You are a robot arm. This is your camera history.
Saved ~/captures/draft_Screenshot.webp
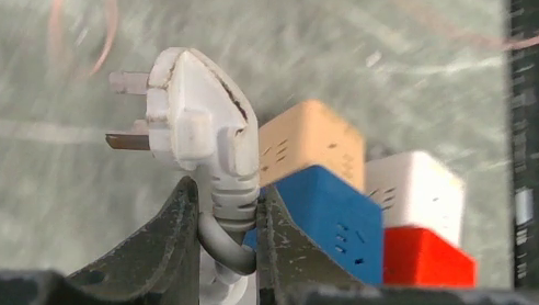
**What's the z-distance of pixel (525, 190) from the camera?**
419 millimetres

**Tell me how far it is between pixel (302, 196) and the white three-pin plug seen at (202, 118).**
131 millimetres

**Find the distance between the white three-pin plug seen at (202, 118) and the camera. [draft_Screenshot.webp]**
120 millimetres

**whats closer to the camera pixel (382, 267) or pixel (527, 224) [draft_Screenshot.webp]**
pixel (382, 267)

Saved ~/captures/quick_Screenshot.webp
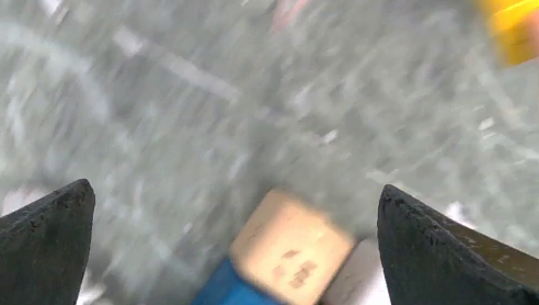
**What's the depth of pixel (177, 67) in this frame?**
338 millimetres

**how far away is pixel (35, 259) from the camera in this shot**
107 millimetres

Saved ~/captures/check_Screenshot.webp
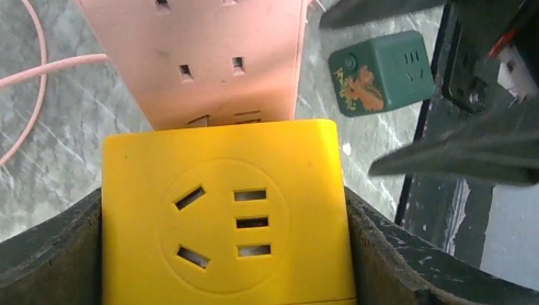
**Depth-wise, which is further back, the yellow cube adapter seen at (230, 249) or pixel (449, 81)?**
pixel (449, 81)

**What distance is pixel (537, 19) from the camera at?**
212 millimetres

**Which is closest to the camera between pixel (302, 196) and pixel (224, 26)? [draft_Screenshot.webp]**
pixel (302, 196)

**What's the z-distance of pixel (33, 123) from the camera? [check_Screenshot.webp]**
278 millimetres

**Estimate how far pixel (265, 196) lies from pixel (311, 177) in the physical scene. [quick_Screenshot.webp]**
45 millimetres

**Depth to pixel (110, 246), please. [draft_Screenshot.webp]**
318 millimetres

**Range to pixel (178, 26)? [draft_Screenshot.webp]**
346 millimetres

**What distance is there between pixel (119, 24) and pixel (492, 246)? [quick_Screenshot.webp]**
296 millimetres

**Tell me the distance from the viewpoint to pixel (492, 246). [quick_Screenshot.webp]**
97 millimetres

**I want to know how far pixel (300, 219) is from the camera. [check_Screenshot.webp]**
112 millimetres

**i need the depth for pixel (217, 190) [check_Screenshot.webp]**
112 millimetres

